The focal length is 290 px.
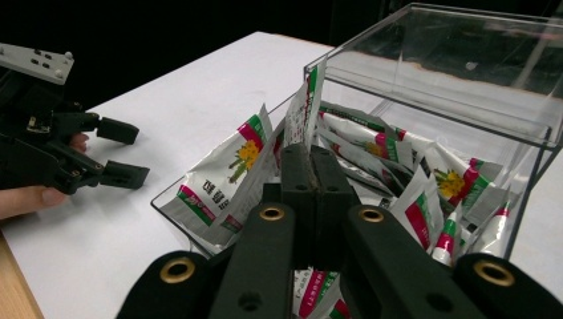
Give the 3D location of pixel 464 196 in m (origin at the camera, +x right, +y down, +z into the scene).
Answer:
(0.114, 0.023, 0.178)

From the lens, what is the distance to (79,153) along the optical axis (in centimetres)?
25.3

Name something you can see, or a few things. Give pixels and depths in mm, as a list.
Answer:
- box wall [432,80]: 337 mm

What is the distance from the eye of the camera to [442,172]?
18.5cm

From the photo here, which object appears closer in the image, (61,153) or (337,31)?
(61,153)

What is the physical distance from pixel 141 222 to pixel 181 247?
5.1 cm

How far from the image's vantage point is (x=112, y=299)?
0.685 feet

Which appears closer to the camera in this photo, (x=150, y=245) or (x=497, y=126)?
(x=497, y=126)

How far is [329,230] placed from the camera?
0.081 metres

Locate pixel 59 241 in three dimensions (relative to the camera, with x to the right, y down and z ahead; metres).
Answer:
(-0.194, 0.072, 0.250)

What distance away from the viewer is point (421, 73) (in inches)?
13.43

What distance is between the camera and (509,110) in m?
0.301

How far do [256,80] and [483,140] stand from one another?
342 mm

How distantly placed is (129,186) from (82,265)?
76mm

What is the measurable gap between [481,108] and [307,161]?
1.014ft

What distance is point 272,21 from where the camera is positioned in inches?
55.21

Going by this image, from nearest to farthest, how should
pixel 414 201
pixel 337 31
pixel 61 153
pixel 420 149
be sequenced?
pixel 414 201 → pixel 420 149 → pixel 61 153 → pixel 337 31

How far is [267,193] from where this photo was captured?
0.091 m
